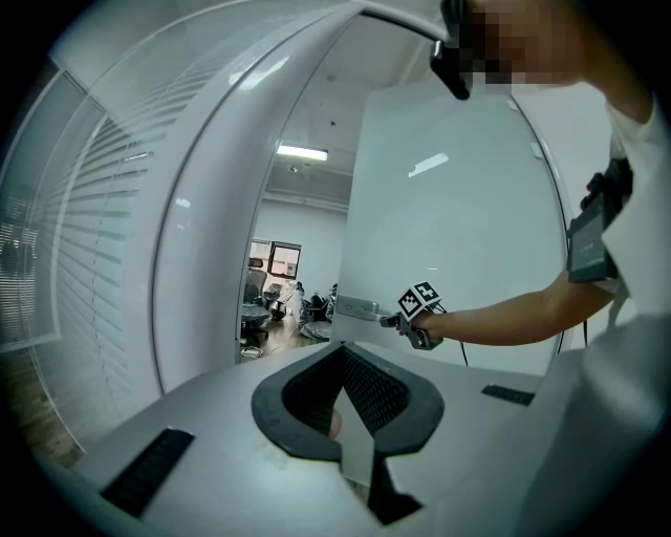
> closest to cam between the spot at x=369, y=243 and the spot at x=439, y=321?
the spot at x=439, y=321
> which is nearer, the spot at x=408, y=379 or the spot at x=448, y=330
the spot at x=408, y=379
> Give me the depth of the spot at x=420, y=306.
about 331 mm
> If I'm looking through this camera, how far away is the spot at x=374, y=323?
about 569 mm
